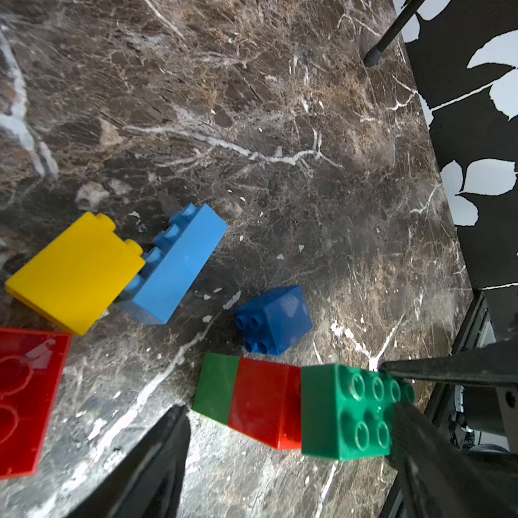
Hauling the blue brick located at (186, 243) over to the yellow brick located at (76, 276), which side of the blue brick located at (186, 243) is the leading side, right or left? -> left
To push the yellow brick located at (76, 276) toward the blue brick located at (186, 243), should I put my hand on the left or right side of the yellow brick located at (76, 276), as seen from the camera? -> left
